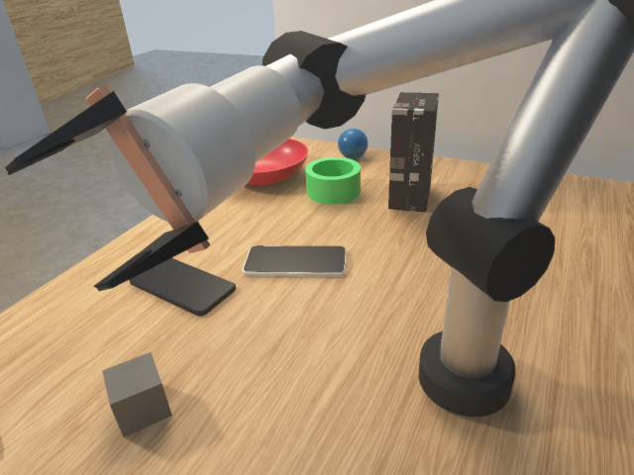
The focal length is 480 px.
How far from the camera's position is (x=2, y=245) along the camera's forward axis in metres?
2.21

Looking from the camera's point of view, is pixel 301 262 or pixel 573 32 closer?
pixel 573 32

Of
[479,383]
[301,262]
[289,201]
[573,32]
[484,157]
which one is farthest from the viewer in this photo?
[484,157]

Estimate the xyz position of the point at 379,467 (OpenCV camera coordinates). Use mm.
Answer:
(56, 205, 422)

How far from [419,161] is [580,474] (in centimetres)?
48.4

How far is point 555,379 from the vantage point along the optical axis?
0.50 meters

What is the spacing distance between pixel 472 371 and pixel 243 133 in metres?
0.31

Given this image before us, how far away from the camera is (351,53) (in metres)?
0.39

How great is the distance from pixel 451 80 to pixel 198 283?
0.66 metres

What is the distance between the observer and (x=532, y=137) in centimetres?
35.5

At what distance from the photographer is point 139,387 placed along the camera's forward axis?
0.45 meters

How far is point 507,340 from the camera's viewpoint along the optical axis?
54.5 cm

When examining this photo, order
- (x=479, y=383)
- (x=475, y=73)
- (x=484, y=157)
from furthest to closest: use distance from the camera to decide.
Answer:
1. (x=484, y=157)
2. (x=475, y=73)
3. (x=479, y=383)

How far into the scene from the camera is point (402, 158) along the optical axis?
76.6 cm

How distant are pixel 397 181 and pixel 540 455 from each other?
469 mm

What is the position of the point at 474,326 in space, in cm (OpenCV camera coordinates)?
(14.0, 7.9, 42.4)

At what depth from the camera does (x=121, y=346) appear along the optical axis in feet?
1.86

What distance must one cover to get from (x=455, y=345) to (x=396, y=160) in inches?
15.53

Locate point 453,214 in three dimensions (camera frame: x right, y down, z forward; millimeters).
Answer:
(115, -20, 400)

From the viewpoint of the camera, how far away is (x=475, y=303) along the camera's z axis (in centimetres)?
41.1

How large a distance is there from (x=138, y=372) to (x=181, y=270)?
230 millimetres

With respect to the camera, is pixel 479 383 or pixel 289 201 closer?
pixel 479 383
